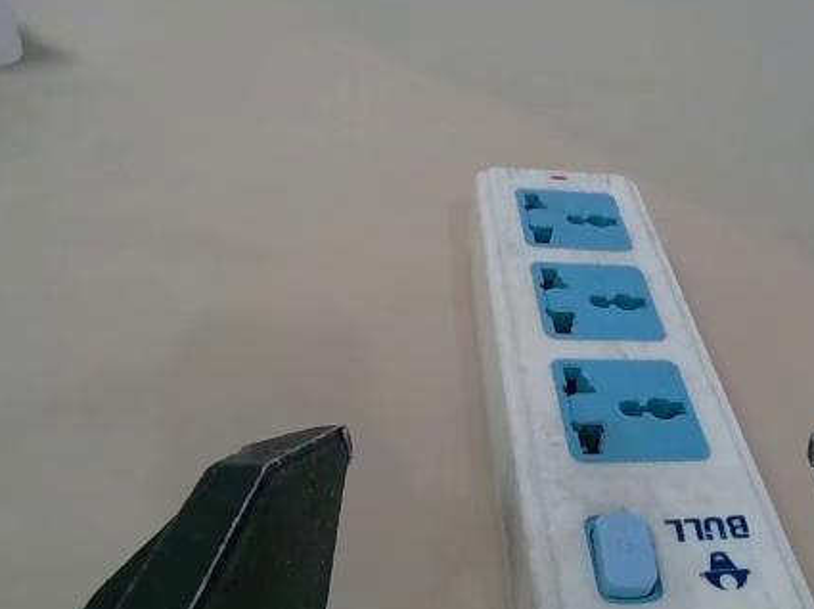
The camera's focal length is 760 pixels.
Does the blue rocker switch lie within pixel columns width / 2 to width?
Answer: Yes
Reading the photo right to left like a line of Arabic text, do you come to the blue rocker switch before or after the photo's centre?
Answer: Before
